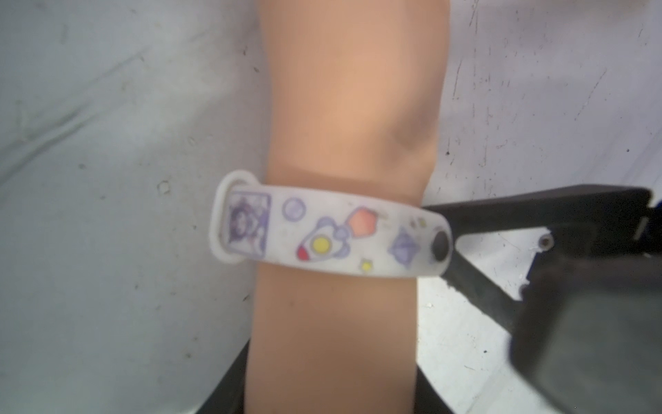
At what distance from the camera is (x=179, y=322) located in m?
0.08

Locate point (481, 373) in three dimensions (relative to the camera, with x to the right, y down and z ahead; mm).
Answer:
(93, 95, 139)

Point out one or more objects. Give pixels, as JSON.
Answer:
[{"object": "white watch band", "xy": [330, 236]}, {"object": "black stud", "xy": [441, 245]}]

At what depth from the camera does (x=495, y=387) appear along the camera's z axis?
147mm

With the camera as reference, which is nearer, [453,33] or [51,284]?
[51,284]

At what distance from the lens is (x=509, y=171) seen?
0.403ft

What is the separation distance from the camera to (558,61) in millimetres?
125

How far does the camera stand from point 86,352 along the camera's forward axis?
7.0 centimetres

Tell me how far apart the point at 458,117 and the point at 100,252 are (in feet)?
0.47

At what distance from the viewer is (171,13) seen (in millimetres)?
67

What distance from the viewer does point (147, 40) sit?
2.59 inches

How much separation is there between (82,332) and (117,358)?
13mm

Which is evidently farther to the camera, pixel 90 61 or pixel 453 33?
pixel 453 33

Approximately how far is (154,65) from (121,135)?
21mm

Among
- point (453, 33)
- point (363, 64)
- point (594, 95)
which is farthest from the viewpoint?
point (594, 95)

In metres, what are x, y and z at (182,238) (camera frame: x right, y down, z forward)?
(-0.047, 0.011, 0.075)

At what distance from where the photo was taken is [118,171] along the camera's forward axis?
67 mm
